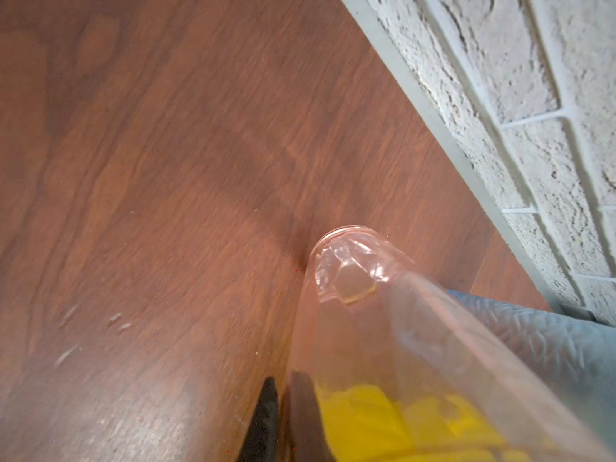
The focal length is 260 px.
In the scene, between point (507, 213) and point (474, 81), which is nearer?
point (474, 81)

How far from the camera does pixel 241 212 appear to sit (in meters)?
0.159

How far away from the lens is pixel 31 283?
0.353 ft

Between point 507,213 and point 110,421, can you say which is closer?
point 110,421

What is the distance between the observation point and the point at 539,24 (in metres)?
0.180

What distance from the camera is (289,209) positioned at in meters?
0.178

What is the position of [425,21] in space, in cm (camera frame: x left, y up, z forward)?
(-8.5, 14.4, 20.4)

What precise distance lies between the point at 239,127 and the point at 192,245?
7.1 centimetres

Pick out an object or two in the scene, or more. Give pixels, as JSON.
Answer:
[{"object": "clear glass", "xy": [383, 340]}]

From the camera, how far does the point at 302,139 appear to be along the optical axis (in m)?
0.180

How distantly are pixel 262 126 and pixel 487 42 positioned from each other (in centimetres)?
17.3

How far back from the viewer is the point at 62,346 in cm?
11.6

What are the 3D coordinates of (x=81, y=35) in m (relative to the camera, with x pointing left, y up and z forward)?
(0.102, 0.083, 0.111)

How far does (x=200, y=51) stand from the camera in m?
0.139

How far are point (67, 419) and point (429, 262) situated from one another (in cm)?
29.7

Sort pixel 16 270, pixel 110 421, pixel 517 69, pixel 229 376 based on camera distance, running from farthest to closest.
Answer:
1. pixel 517 69
2. pixel 229 376
3. pixel 110 421
4. pixel 16 270

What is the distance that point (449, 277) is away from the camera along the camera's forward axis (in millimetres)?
299

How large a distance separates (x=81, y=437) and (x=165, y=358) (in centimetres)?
5.2
